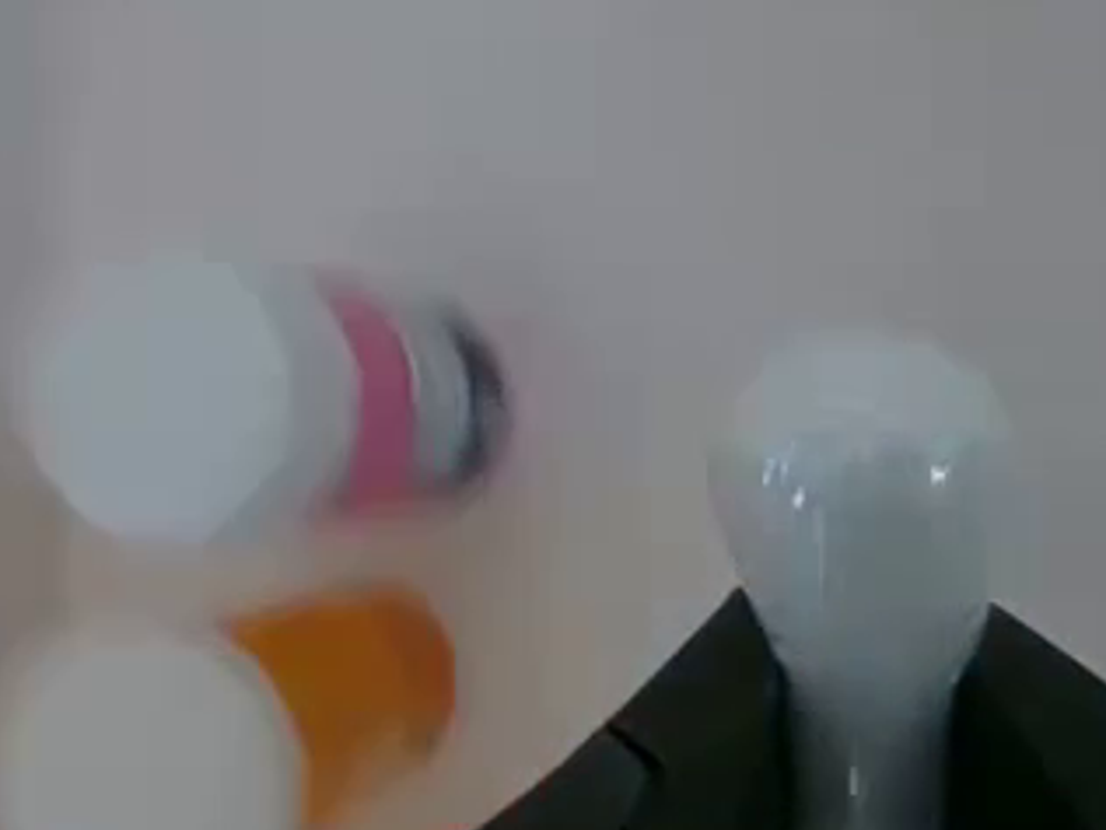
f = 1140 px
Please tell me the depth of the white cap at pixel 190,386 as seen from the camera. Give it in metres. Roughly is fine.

about 0.14 m

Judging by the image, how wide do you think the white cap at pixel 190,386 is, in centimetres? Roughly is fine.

about 4 cm

